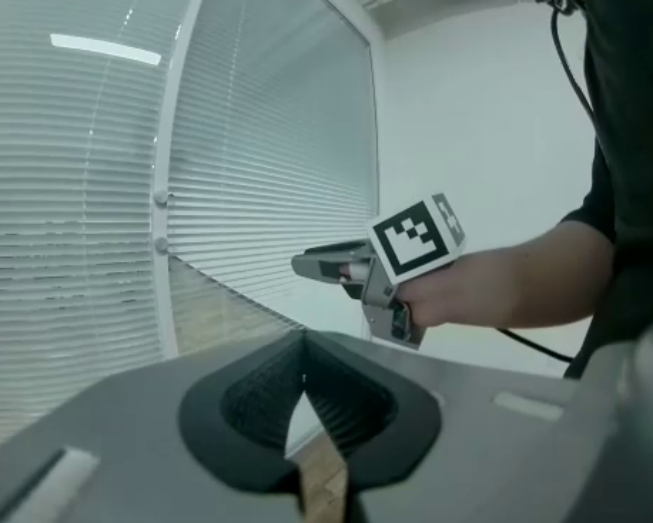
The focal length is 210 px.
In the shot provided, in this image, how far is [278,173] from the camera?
0.580m

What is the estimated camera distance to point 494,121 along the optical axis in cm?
78.3

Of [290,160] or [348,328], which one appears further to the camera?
[348,328]

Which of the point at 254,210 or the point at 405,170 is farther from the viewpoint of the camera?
the point at 405,170

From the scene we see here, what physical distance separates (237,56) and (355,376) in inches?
28.44

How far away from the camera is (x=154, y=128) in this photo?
1.036 feet

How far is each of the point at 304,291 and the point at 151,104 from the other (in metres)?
0.671

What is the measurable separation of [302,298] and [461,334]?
81.0 centimetres

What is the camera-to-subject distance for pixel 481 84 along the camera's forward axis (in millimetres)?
770

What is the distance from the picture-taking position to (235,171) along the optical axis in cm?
48.1

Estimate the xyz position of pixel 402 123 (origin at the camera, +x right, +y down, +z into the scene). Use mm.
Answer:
(439, -750, 1017)

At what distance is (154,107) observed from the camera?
30.1 cm

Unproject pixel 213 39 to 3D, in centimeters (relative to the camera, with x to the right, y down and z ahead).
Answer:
(-28.6, -56.9, 33.3)

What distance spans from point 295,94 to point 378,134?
55.3cm

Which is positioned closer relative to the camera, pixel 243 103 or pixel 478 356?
pixel 243 103

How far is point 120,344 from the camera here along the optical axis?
33.9 cm

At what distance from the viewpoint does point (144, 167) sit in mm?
323

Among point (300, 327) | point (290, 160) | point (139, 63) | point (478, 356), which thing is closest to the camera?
point (139, 63)

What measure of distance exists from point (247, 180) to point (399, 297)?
0.479 metres

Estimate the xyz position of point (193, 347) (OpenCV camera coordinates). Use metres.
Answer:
(-0.321, 0.220, 0.465)

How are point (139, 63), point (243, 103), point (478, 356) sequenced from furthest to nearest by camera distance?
point (478, 356) > point (243, 103) > point (139, 63)

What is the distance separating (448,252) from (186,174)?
501mm

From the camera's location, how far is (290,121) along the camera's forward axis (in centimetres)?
57.6
